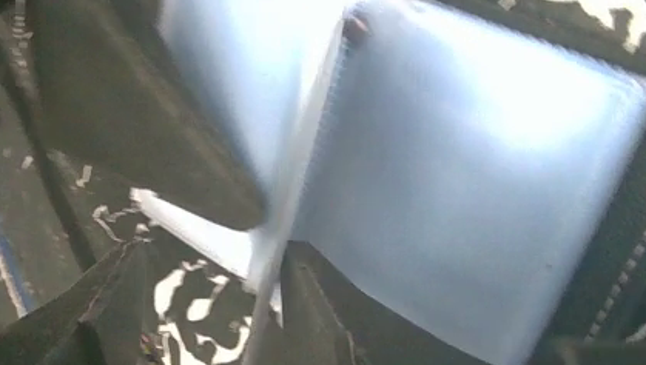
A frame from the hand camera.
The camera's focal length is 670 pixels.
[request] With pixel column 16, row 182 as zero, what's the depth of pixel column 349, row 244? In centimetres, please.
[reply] -15.7
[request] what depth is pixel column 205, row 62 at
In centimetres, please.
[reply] 19.6
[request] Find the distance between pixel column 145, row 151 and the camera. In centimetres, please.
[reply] 18.8
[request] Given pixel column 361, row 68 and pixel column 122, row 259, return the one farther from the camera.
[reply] pixel column 361, row 68
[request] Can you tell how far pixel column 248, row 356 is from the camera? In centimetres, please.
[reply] 21.1
